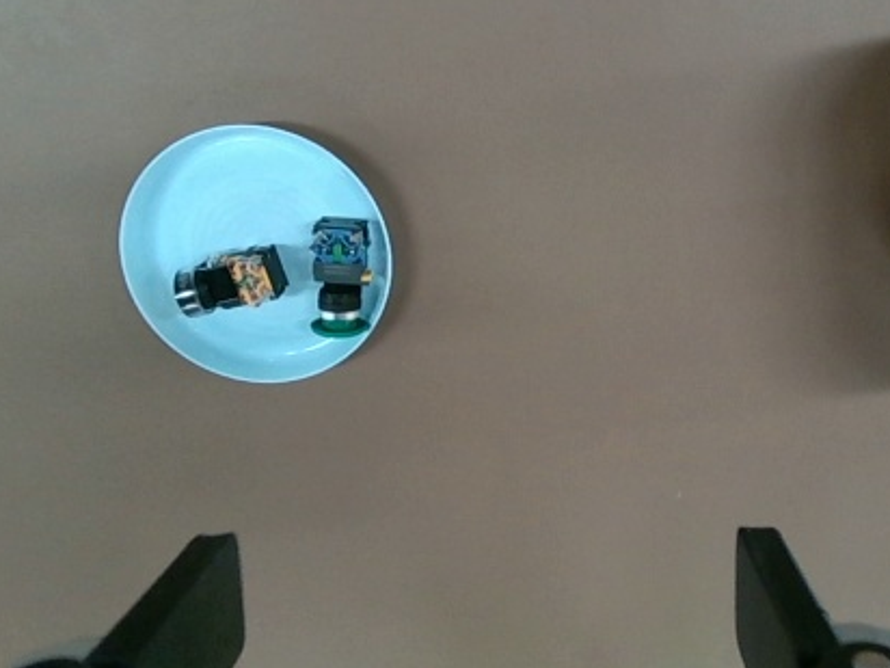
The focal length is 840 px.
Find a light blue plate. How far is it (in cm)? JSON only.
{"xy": [230, 186], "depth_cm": 57.7}
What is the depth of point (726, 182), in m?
0.579
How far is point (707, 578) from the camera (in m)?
0.665
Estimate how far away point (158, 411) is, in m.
0.625
